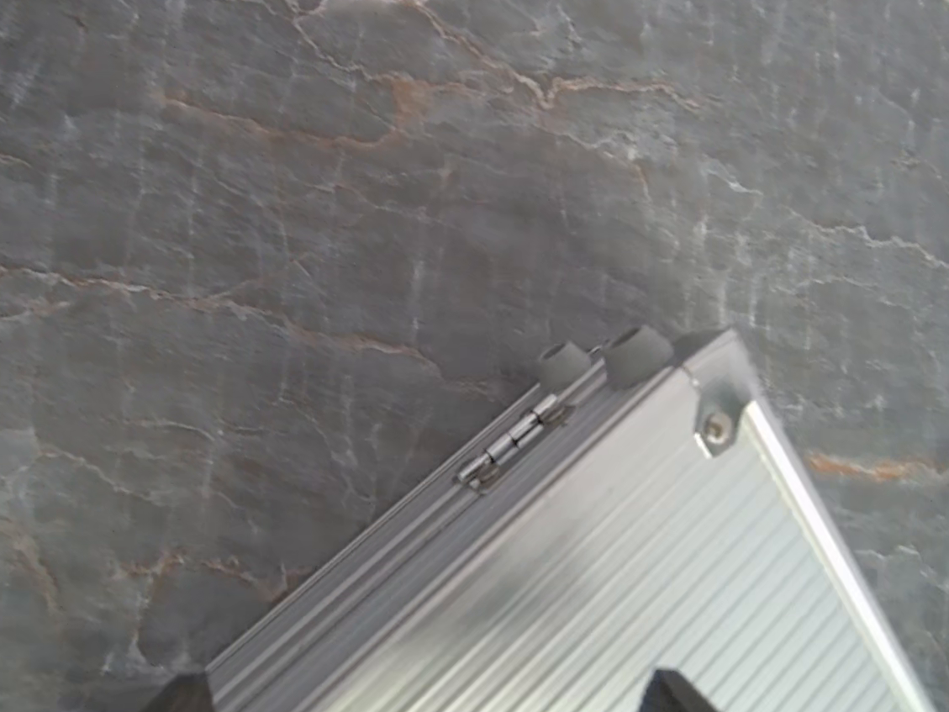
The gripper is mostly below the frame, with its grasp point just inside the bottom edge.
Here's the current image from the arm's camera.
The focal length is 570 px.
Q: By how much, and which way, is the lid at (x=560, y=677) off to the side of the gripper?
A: 1.2 inches to the right
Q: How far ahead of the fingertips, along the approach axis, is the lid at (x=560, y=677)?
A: 0.7 inches
